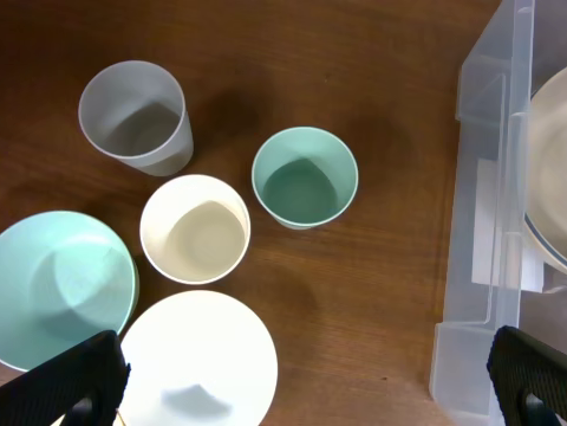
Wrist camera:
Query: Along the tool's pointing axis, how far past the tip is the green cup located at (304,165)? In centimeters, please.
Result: 26.7 cm or so.
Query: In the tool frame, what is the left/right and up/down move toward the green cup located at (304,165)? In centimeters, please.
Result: To line the gripper up with the green cup located at (304,165) in its own frame, it should move 0.7 cm to the left and 4.3 cm down.
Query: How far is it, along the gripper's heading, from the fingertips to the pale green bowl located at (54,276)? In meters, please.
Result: Looks like 0.201 m.
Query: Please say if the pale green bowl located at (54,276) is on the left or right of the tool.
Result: The pale green bowl located at (54,276)? left.
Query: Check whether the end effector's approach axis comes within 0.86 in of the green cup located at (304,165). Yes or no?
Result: no
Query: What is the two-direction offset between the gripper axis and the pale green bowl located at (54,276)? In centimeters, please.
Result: You'd move 22.3 cm to the left and 12.1 cm down.
